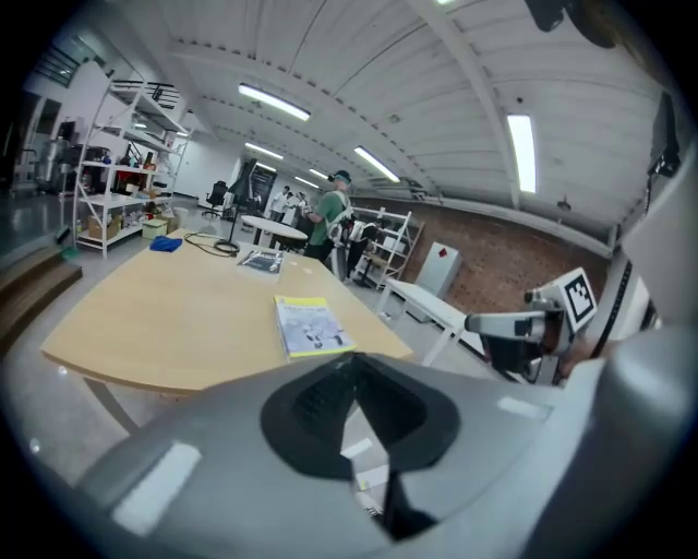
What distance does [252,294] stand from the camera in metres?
0.502

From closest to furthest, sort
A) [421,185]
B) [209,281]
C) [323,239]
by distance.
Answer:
1. [209,281]
2. [323,239]
3. [421,185]

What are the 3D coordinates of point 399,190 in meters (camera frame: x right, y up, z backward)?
(1.288, 2.186, -3.992)

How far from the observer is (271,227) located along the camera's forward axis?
78.40 inches

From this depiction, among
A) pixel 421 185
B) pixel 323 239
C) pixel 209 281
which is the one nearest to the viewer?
pixel 209 281

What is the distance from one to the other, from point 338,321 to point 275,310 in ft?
0.713

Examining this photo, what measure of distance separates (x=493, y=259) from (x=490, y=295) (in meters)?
0.674

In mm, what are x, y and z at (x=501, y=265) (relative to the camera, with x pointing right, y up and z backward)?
(2710, 132, -2365)

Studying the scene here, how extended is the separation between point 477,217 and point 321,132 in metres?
3.750

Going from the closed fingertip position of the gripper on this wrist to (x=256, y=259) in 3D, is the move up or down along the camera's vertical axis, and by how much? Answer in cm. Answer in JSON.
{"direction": "up", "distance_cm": 11.6}

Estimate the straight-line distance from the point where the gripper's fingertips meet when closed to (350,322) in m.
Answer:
0.496

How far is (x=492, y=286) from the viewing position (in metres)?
2.433

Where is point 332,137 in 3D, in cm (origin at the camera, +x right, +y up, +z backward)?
(-40.5, 293.0, -293.6)

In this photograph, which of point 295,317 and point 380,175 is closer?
point 295,317

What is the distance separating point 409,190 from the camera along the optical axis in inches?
148.09

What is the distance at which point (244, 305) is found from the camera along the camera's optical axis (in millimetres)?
435

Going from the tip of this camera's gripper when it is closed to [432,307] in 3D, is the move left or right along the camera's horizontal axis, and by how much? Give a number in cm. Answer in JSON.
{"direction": "right", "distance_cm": 68.8}

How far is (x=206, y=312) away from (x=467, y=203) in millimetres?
3795

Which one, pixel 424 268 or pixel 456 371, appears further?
pixel 424 268

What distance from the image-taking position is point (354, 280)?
3873mm

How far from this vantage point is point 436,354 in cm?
116.4

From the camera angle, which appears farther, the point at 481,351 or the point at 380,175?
the point at 380,175

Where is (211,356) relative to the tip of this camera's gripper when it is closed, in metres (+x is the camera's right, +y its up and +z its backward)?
(-0.276, -0.106, -0.129)

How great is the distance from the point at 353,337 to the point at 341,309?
17.8 centimetres

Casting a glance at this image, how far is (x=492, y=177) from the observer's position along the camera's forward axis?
1.973 meters

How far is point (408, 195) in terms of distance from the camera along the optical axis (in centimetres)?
400.8

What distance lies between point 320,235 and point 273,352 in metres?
1.440
